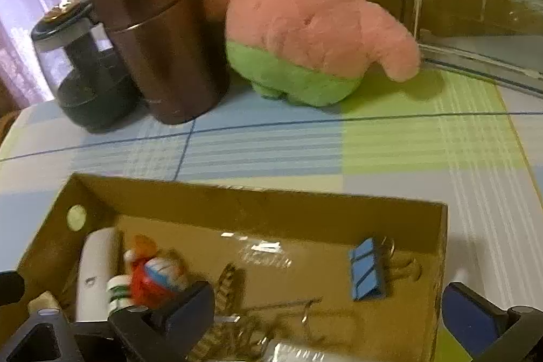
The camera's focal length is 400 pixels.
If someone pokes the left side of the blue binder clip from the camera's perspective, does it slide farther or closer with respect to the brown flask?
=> farther
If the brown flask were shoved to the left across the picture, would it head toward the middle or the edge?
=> the edge
